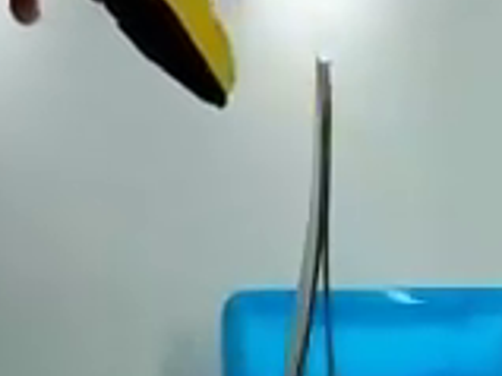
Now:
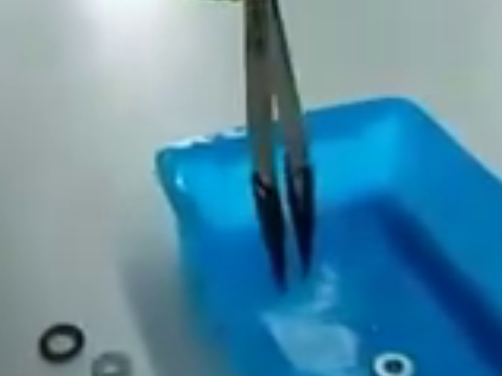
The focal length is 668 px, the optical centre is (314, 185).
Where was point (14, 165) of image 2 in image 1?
[93, 222]
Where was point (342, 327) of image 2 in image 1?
out of view
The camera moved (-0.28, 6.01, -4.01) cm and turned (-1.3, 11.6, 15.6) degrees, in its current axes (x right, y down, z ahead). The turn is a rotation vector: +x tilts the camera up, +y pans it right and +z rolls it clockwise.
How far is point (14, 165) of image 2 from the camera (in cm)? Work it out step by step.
Same point in image 1: (93, 222)
Lens distortion: too large to triangulate
Depth by eye ~ 33.6 cm
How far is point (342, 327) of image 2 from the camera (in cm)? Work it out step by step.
Same point in image 1: out of view, so can't triangulate
Depth by eye ~ 26.0 cm
